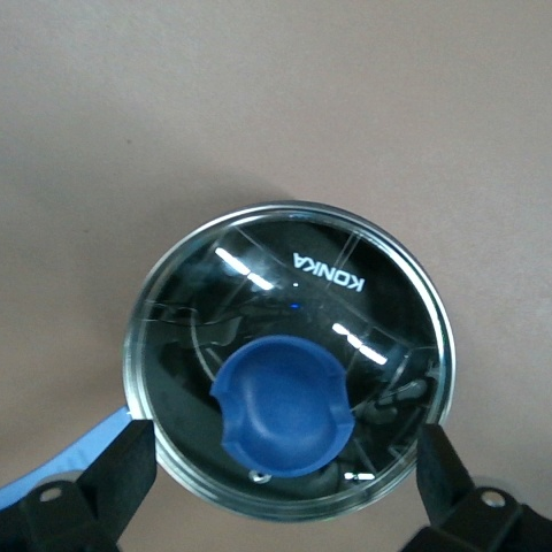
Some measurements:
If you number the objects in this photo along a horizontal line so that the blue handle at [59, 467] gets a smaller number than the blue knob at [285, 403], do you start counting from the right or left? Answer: Left.
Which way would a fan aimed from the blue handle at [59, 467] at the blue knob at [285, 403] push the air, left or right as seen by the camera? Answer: Right.
